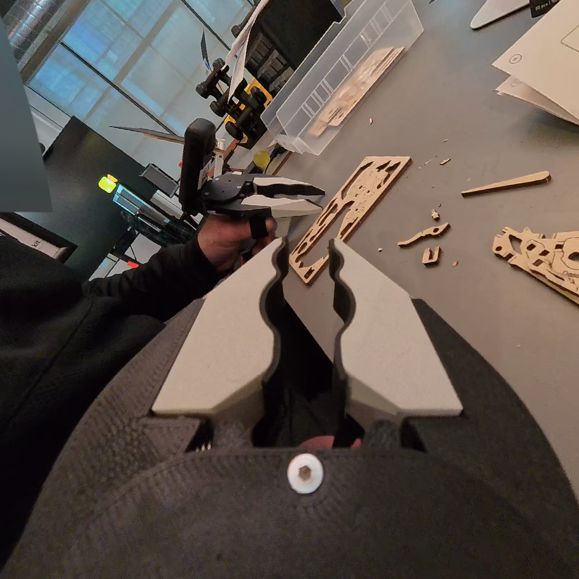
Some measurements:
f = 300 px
The distance between the lens and the spot at pixel 457,356 is 0.074 m.
The estimated depth of the spot at pixel 78,74 from the camera is 3.935 m.
Between the spot at pixel 62,345 and the spot at pixel 410,453, the nearer to the camera turns out to be the spot at pixel 410,453.
In the real scene, the spot at pixel 78,74 and the spot at pixel 204,159 are separated by 5.221 m, point to point.
Between the spot at pixel 62,345 and the spot at pixel 329,168, the distance is 0.390 m.
From the viewpoint of this photo, the spot at pixel 204,159 is 0.358 m away.
Between the spot at pixel 329,168 and the spot at pixel 202,92, the object deeper in the scene is the spot at pixel 202,92.
